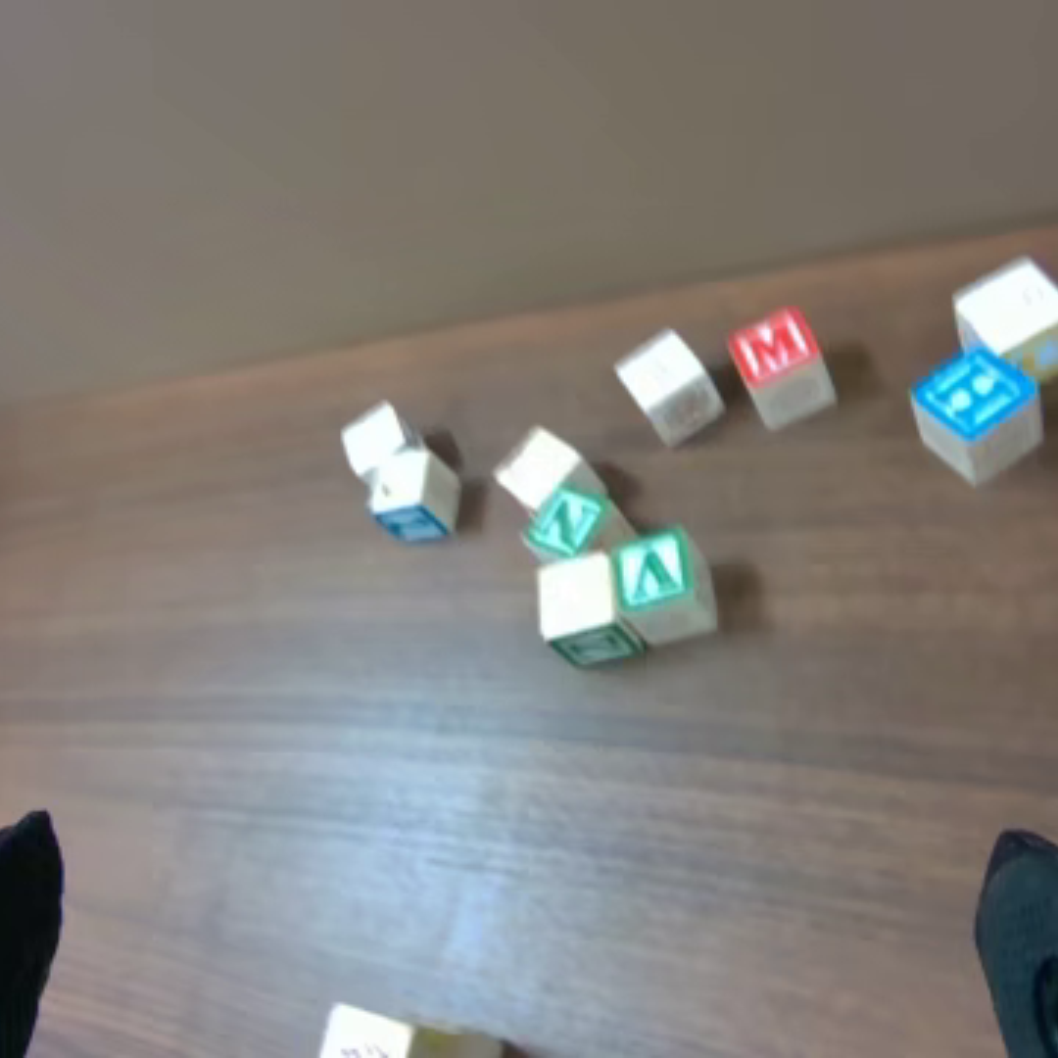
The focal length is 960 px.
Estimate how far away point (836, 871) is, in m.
0.302
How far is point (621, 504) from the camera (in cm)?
41.8
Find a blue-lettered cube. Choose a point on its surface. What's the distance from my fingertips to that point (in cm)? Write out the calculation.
Where the fingertips would meet: pixel (517, 877), depth ≈ 9.5 cm
Blue-lettered cube: pixel (977, 398), depth ≈ 32.8 cm
Forward = object depth - fingertip depth = 32.8 - 9.5 = 23.3 cm
Right of the fingertips ≈ 15.9 cm
Down from the fingertips ≈ -7.9 cm
Distance = √(forward² + right² + down²) = √(23.3² + 15.9² + (-7.9)²) = 29.3 cm
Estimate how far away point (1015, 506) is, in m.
0.334
